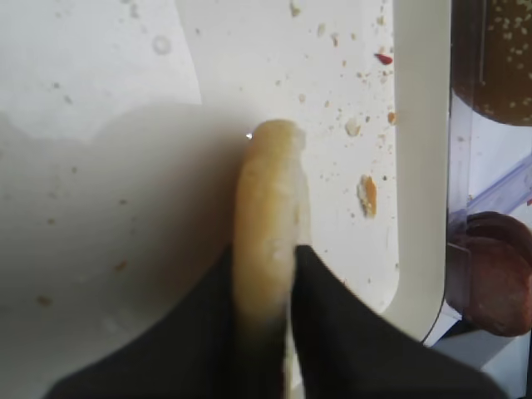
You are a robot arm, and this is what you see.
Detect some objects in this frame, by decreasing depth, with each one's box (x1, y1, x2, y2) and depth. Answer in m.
brown round food: [461, 237, 532, 337]; 0.222 m
bread crumb: [357, 175, 377, 219]; 0.206 m
red flake: [375, 53, 393, 66]; 0.193 m
bread crumb: [345, 117, 361, 136]; 0.189 m
brown round food: [451, 0, 532, 126]; 0.185 m
white tray: [0, 0, 450, 399]; 0.124 m
bread crumb: [36, 295, 52, 308]; 0.122 m

